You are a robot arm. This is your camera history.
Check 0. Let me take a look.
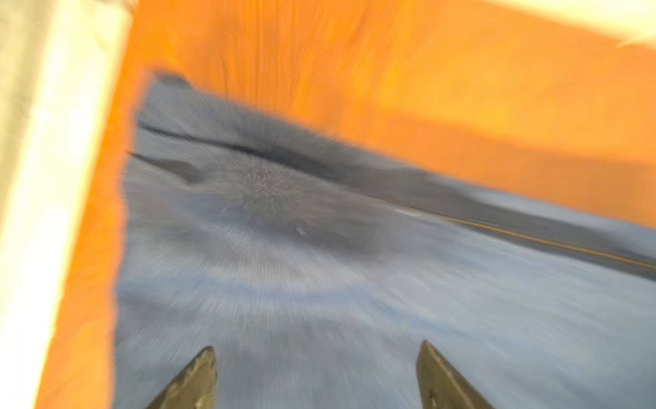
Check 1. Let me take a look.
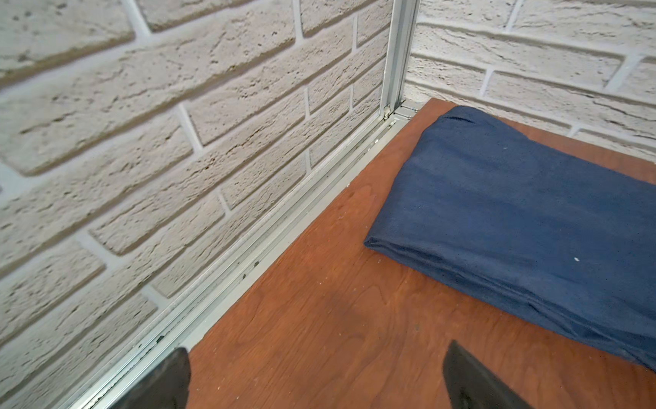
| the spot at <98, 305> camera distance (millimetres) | 229 |
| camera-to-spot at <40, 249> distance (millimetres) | 177 |
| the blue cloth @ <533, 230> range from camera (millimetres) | 296 |
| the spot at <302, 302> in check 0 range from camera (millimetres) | 169 |
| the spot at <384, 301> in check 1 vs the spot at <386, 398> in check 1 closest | spot at <386, 398> in check 1 |
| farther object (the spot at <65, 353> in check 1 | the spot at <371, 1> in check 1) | spot at <371, 1> in check 1 |
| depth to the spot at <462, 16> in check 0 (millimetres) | 179 |
